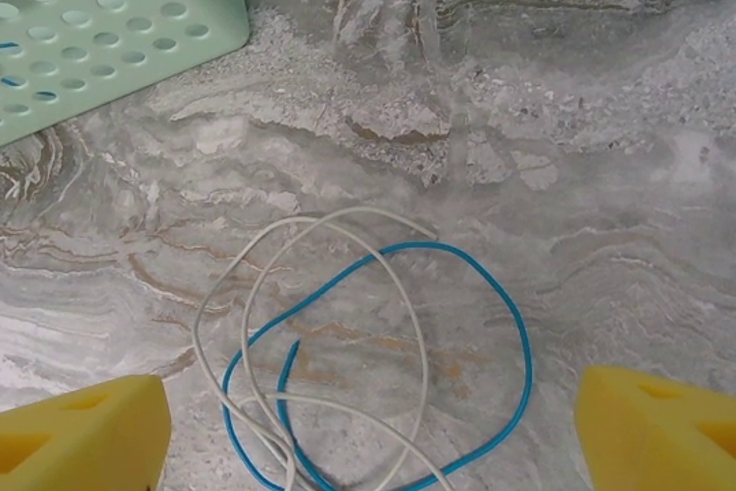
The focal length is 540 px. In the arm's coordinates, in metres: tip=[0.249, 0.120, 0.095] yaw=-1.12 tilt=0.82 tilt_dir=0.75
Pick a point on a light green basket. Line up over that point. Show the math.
Light green basket: pixel (97, 37)
Spot straight below the gripper: (452, 388)
Error right in the picture: about -0.112 m
Error up in the picture: about 0.122 m
Picture right, in the arm's axes = (cos(yaw), sin(yaw)) = (cos(-1.12), sin(-1.12)) = (0.436, -0.900)
Picture up, in the arm's axes = (-sin(yaw), cos(yaw)) = (0.900, 0.436)
Move = error right * picture right + error up * picture up = -0.112 * (0.436, -0.900) + 0.122 * (0.900, 0.436) = (0.061, 0.154) m
Goal = tip + move = (0.249, 0.120) + (0.061, 0.154) = (0.310, 0.274) m
Distance to move = sqrt(0.061^2 + 0.154^2) = 0.166 m
Lined up to begin with (within 0.02 m)? 0.166 >= 0.02, so no
